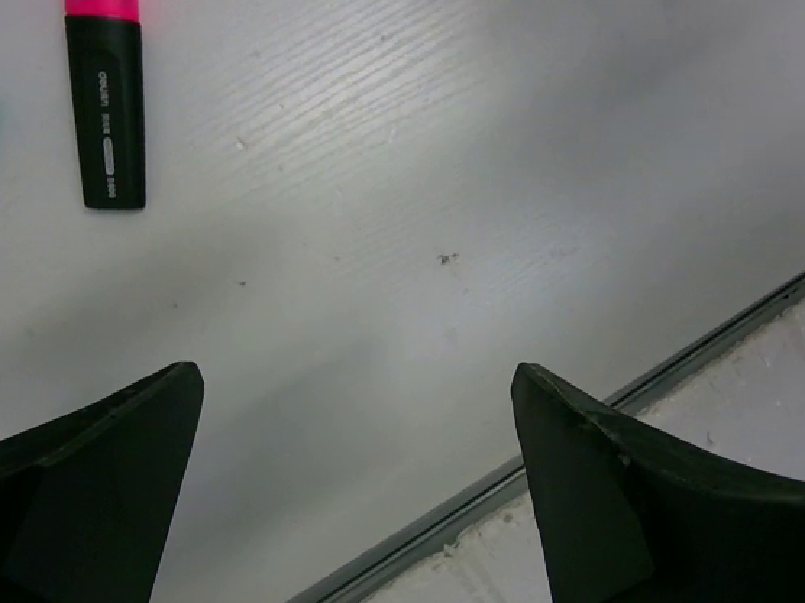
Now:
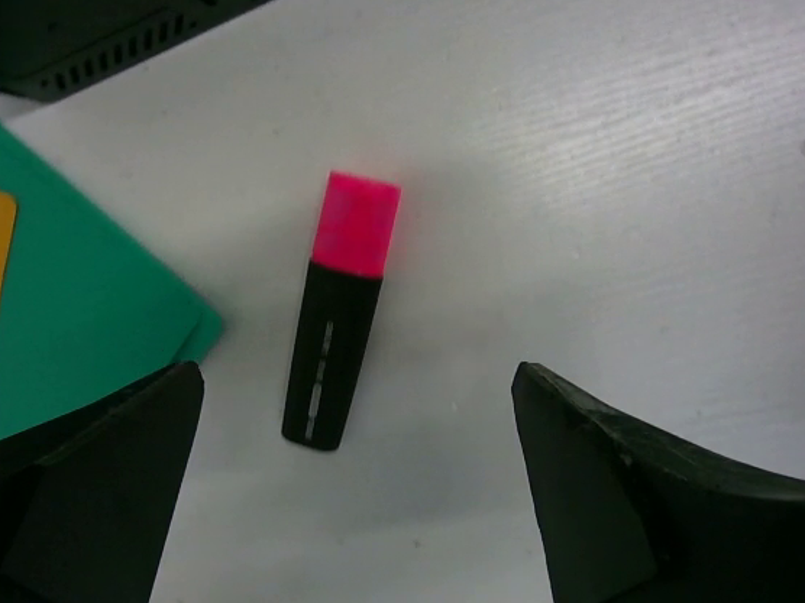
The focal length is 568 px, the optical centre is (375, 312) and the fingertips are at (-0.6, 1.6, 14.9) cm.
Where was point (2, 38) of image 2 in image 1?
out of view
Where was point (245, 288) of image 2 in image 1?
[4, 69]
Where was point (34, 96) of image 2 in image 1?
out of view
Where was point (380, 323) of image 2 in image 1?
[151, 68]
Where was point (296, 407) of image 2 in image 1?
[91, 168]
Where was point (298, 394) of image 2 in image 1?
[91, 155]
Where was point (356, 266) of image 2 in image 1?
[111, 9]
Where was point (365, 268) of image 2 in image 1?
[120, 8]
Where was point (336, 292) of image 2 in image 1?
[99, 40]
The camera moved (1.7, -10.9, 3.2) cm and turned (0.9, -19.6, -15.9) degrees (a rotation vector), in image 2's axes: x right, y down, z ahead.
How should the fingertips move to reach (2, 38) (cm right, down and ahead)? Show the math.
Same point in image 1: out of view, so can't triangulate
Depth by eye ≈ 16.5 cm
Right of the camera ≈ -11.0 cm
Down from the camera ≈ -8.1 cm
From the fingertips = (right, down, depth) − fingertips = (-11.0, -8.1, 16.5) − (-0.6, 1.6, 14.9) = (-10.4, -9.7, 1.6) cm
Would the fingertips close on that exact spot? no
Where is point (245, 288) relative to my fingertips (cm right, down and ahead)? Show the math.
Same point in image 1: (4, 69)
Lens distortion: small
Corrected for the turn = (4, 69) rotated by (-0.9, 19.6, 15.9) degrees = (303, 53)
Parallax in y = 53 − 288 = -235 px
Pixels from centre = 53 − 312 = -259 px
Depth = (focal length × move down − pixels from centre × move ahead) ÷ parallax = (568 × (-10.9) − (-259) × 3.2) ÷ (-235) = (-6191.2 − (-828.8)) ÷ (-235) = -5362.4 ÷ (-235) = 22.8 cm
Right of the camera = (x − centre x) × depth ÷ focal length = (245 − 375) × 22.8 ÷ 568 = -5.2 cm
Down from the camera = (y − centre y) × depth ÷ focal length = (288 − 312) × 22.8 ÷ 568 = -1.0 cm
From the fingertips = (right, down, depth) − fingertips = (-5.2, -1.0, 22.8) − (-0.6, 1.6, 14.9) = (-4.6, -2.6, 7.9) cm
Would the fingertips close on that exact spot? no
